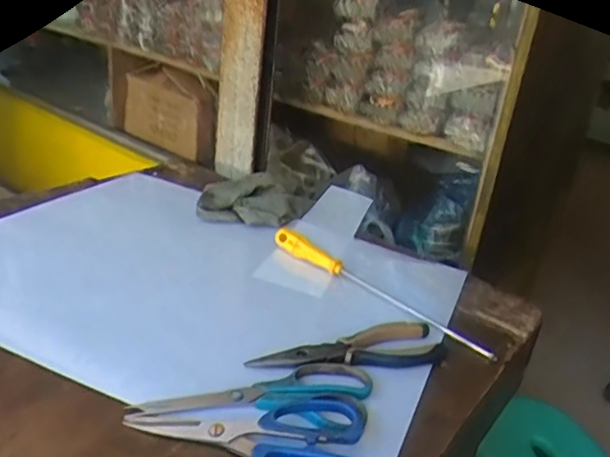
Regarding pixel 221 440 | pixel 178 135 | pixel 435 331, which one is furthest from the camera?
pixel 178 135

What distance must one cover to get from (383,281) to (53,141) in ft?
4.424

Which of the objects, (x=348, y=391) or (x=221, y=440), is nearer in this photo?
(x=221, y=440)

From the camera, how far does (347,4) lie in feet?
3.302

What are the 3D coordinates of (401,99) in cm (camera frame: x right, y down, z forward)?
(16.2, -21.7, 98.2)

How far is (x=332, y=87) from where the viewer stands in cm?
106.9

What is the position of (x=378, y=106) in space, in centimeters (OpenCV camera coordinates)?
(12.8, -21.4, 102.1)

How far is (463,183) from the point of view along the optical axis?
1058 millimetres

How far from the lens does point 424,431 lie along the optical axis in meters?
0.493

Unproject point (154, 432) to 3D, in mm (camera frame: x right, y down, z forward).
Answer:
(-116, 158, 450)

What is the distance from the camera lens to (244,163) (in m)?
1.071

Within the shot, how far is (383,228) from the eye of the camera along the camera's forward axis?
110.5cm

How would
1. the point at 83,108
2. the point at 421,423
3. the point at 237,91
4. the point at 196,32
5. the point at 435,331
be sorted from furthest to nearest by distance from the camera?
the point at 83,108 → the point at 196,32 → the point at 237,91 → the point at 435,331 → the point at 421,423

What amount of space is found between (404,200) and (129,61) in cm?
80.7

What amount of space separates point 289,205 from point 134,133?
2.883 feet

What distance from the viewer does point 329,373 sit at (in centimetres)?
53.0

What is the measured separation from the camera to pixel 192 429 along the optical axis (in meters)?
0.451

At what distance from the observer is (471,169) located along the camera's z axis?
3.401ft

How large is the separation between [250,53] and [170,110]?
21.10 inches

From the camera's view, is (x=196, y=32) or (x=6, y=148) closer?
(x=196, y=32)

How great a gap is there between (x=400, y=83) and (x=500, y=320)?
47.5 cm

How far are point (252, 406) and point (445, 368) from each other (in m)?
0.207

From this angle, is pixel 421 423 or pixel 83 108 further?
pixel 83 108
